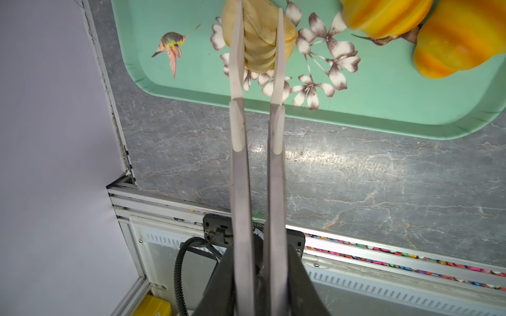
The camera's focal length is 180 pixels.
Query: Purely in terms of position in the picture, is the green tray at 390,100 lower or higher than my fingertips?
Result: Higher
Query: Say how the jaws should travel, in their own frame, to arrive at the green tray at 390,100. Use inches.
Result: Right 6.4 inches, up 1.9 inches, forward 6.0 inches
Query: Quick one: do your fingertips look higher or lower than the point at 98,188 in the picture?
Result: Lower
